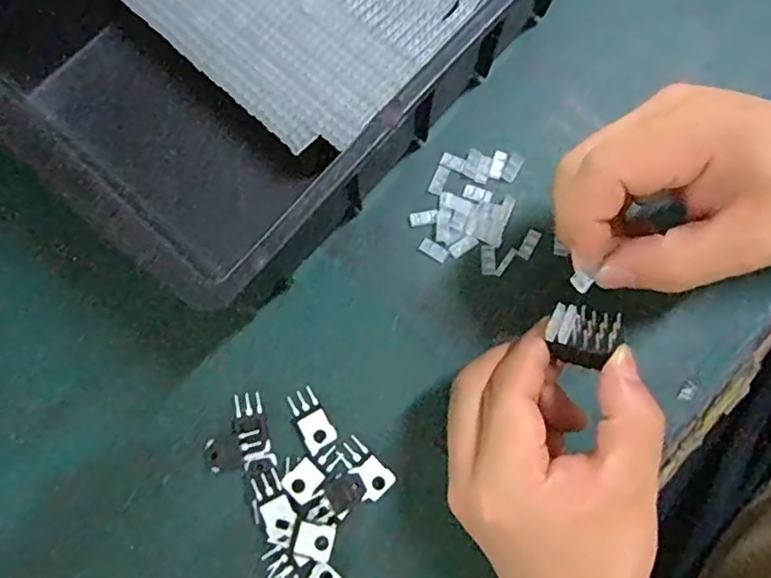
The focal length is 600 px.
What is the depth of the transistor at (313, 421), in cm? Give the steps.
Opposite edges: (294, 393), (327, 447)
Physical size ≈ 3.2 cm
Apparent size = √((327 − 294)² + (447 − 393)²) = 63 px
Depth = focal length × physical size ÷ apparent size = 600 × 3.2 ÷ 63 = 30.5 cm
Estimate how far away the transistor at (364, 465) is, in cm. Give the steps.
Opposite edges: (342, 445), (389, 490)
Physical size ≈ 3.3 cm
Apparent size = √((389 − 342)² + (490 − 445)²) = 65 px
Depth = focal length × physical size ÷ apparent size = 600 × 3.3 ÷ 65 = 30.5 cm
